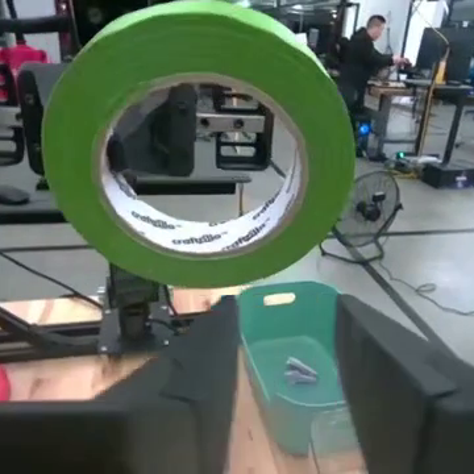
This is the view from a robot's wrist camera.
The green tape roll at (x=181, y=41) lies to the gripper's left.
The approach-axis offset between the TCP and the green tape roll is 2 in.
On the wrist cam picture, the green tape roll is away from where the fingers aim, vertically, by 3 in up.
